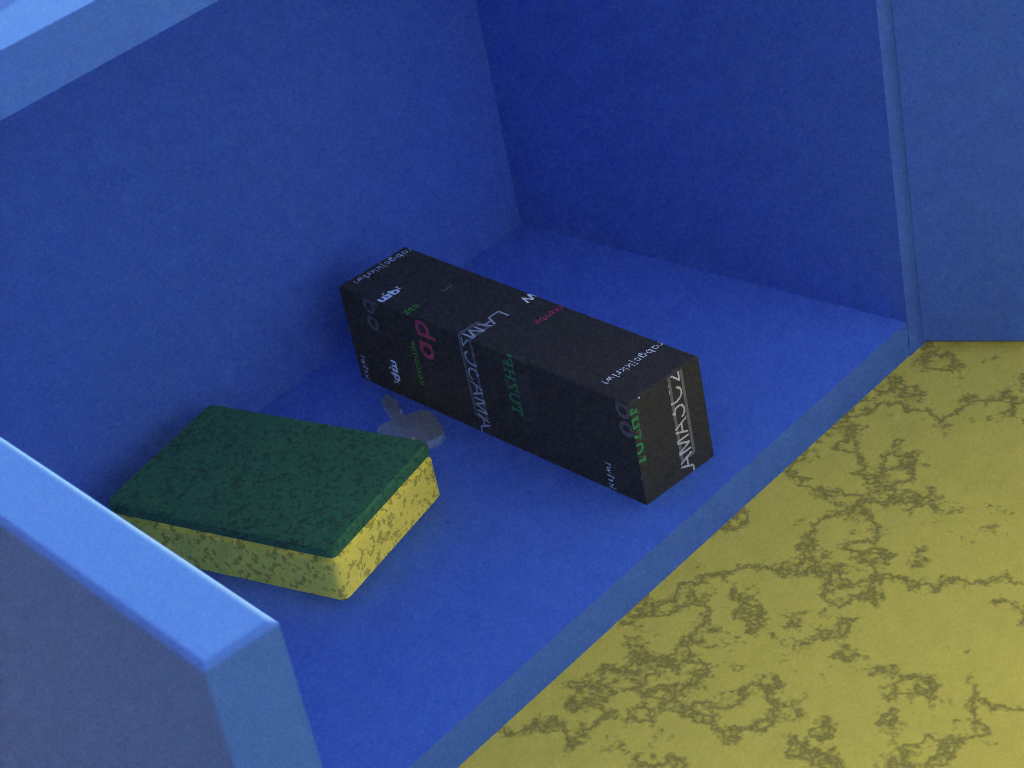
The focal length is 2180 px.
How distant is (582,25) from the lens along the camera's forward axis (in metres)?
0.959

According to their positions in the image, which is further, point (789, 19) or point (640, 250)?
point (640, 250)

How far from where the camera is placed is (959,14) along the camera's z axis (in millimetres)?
846

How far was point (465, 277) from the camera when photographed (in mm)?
923

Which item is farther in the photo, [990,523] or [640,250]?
[640,250]

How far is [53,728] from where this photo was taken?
40.2cm

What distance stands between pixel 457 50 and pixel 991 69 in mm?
258

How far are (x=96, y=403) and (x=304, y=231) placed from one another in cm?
12.6

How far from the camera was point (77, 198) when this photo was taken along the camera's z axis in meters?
0.854

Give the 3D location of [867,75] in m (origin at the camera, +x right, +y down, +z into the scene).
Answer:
(0.141, -0.123, 0.866)

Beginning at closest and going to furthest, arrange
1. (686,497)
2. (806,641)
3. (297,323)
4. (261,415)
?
(806,641) → (686,497) → (261,415) → (297,323)

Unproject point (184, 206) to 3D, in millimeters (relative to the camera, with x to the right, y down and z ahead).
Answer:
(-135, -73, 896)

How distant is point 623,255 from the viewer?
3.328 ft

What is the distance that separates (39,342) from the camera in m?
0.857

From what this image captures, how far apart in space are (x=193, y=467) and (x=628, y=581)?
0.187 metres

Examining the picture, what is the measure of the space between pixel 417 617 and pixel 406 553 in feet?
0.137

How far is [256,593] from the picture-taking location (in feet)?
2.762
